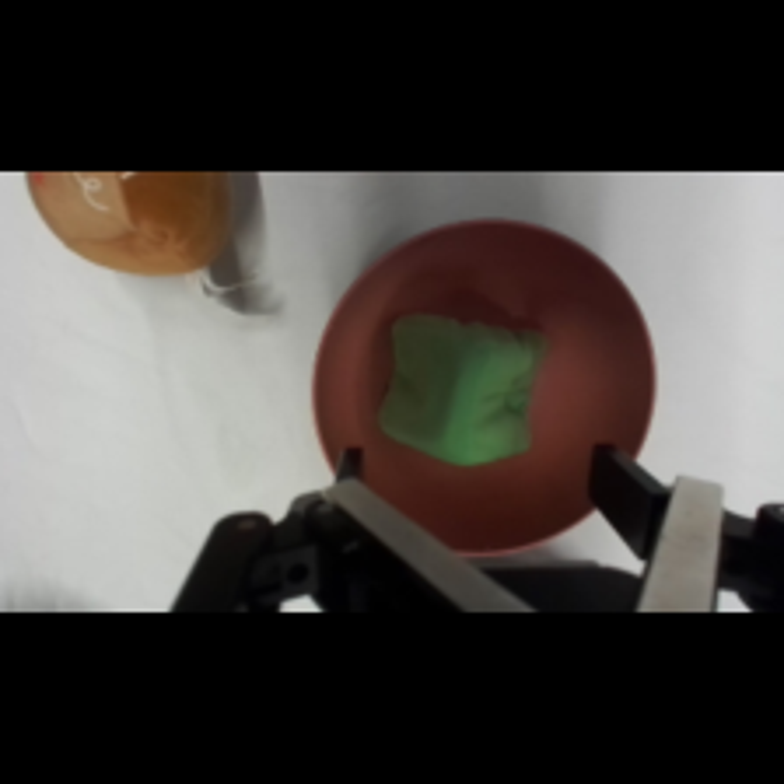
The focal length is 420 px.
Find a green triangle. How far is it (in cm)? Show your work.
Pixel: (460, 393)
Endpoints: (448, 463), (471, 325)
Size in pixels = sqrt((471 - 448)^2 + (463 - 325)^2) = 140 px
Physical size: about 7.5 cm
Depth = focal length * physical size / size in pixels = 420 * 7.5 / 140 = 22.5 cm
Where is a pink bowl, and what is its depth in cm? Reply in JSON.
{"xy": [603, 334], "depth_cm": 22.5}
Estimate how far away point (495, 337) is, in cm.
21.9
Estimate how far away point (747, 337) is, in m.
0.261
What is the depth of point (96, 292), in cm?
26.4
